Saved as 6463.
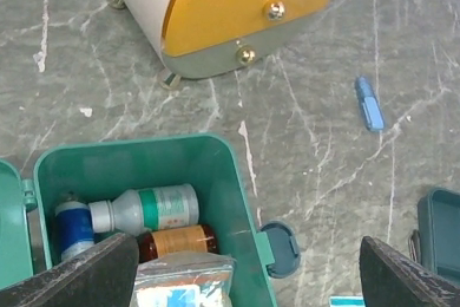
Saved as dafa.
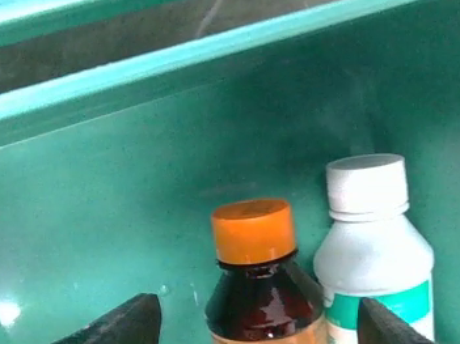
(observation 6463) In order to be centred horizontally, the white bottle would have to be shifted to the right.
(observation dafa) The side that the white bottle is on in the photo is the right.
